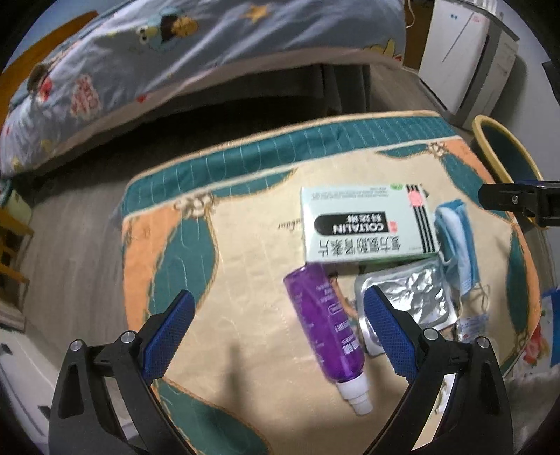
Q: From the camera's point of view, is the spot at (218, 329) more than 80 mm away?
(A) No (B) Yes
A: (B) Yes
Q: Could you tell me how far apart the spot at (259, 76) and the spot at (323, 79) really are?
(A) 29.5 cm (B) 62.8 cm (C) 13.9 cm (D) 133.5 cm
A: (C) 13.9 cm
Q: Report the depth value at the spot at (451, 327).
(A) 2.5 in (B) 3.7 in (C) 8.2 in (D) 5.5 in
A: (D) 5.5 in
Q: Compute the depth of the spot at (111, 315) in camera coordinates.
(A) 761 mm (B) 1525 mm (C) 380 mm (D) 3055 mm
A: (C) 380 mm
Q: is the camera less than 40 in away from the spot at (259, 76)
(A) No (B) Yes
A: (B) Yes
